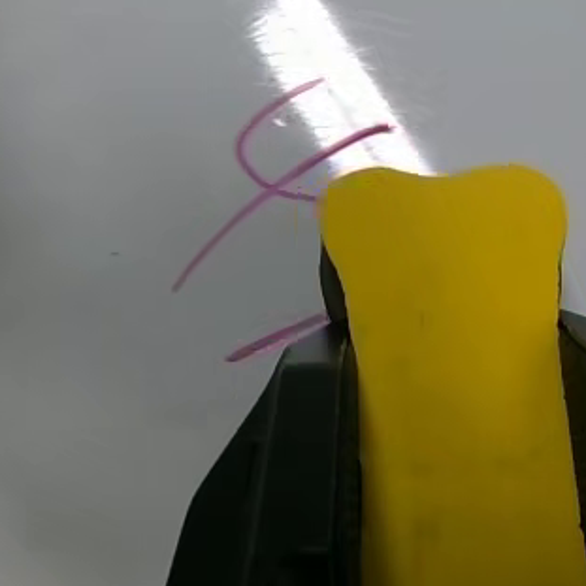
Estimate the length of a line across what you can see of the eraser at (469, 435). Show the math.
Actual span ≈ 2.4 cm
Edge pixels: (363, 443), (568, 428)
Span in the image = sqrt((568 - 363)^2 + (443 - 428)^2) = 206 px
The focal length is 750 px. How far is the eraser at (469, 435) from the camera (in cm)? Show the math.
Distance from the camera = focal length * actual span / span in the image = 750 * 2.4 / 206 = 8.7 cm
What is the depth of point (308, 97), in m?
0.145
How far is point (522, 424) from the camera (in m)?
0.085
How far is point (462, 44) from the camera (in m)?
0.147
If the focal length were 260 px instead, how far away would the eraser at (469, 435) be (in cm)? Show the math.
Distance from the camera = focal length * actual span / span in the image = 260 * 2.4 / 206 = 3.0 cm
